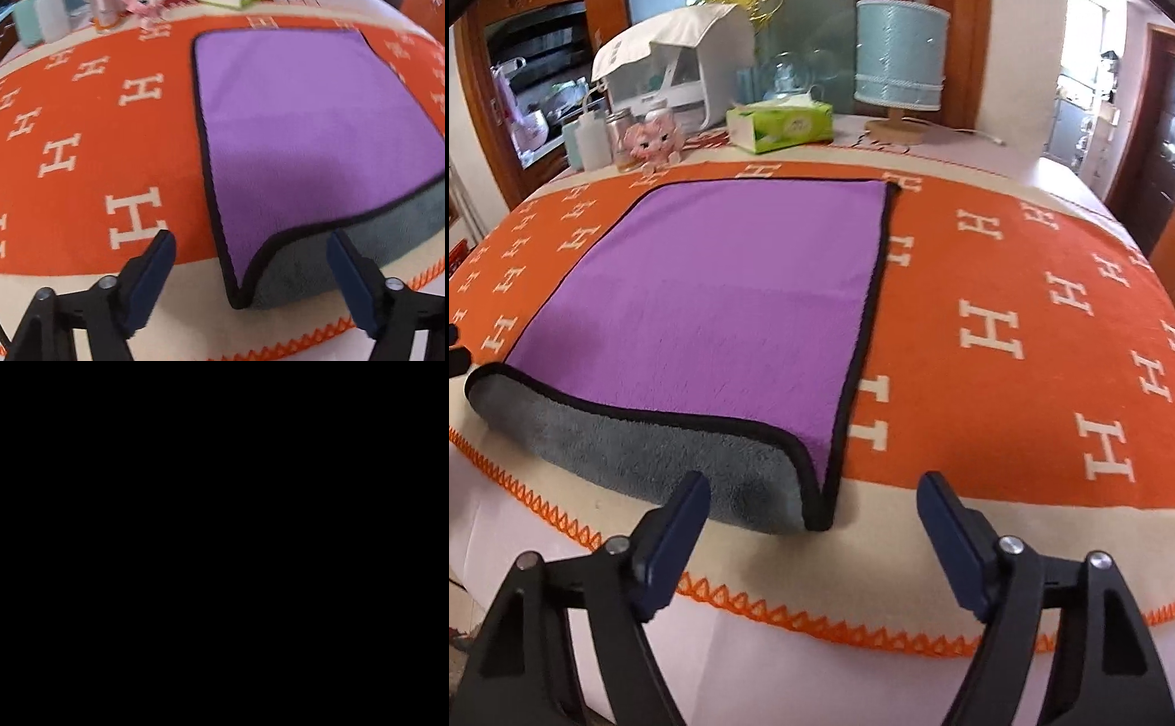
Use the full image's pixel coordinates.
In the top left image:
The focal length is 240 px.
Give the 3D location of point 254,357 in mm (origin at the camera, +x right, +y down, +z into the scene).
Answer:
(17, 114, 127)

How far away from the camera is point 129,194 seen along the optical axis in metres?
0.186

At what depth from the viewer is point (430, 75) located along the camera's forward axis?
29.4cm

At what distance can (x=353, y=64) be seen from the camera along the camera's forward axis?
271 millimetres

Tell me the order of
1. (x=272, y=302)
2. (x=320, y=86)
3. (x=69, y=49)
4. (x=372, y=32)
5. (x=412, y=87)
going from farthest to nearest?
(x=372, y=32)
(x=69, y=49)
(x=412, y=87)
(x=320, y=86)
(x=272, y=302)

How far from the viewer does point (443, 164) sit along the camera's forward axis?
0.192 metres

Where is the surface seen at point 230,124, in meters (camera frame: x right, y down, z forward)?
(0.006, -0.050, 0.213)

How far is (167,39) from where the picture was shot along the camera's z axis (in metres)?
0.308

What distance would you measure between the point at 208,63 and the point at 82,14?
0.449 meters

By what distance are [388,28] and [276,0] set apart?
26.8 cm

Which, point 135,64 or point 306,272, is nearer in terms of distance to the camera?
point 306,272

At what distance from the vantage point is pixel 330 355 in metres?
0.123

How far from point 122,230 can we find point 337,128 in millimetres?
209

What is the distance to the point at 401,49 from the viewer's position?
330mm

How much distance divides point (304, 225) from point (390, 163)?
0.397ft

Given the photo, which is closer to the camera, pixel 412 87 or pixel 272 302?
pixel 272 302

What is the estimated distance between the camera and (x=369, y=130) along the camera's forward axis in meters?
0.213
